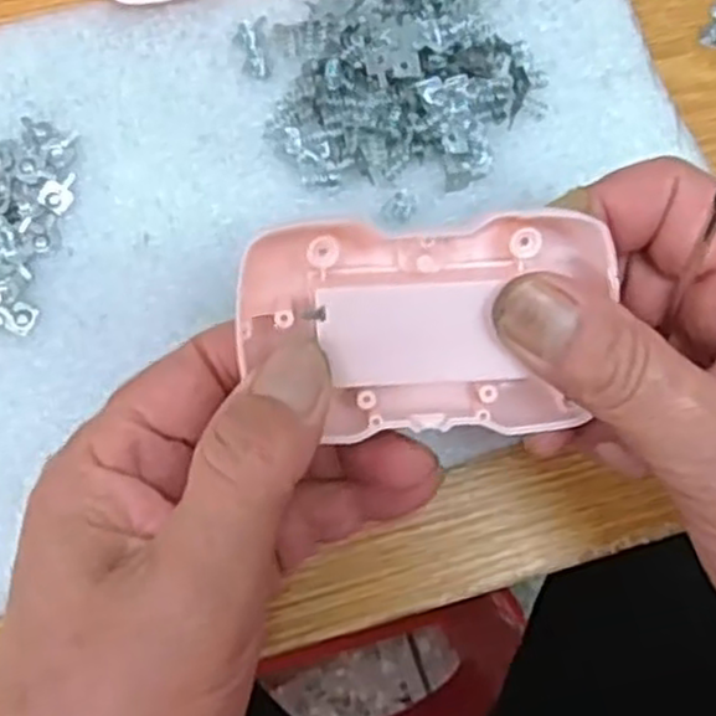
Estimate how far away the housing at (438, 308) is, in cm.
21.6
